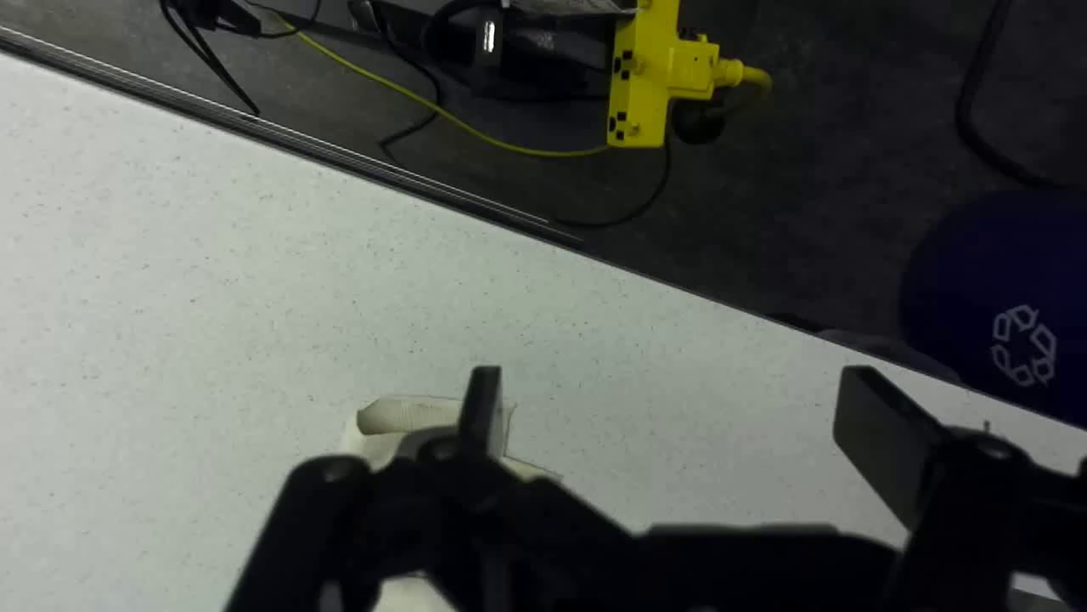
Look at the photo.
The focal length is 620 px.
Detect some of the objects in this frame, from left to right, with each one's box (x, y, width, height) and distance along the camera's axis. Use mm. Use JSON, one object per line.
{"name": "yellow power strip", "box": [607, 0, 163, 148], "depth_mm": 430}
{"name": "yellow cable", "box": [741, 65, 32, 33], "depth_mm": 482}
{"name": "blue recycling bin", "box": [900, 190, 187, 237], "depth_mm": 1120}
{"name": "black cable", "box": [955, 0, 112, 188], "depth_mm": 1366}

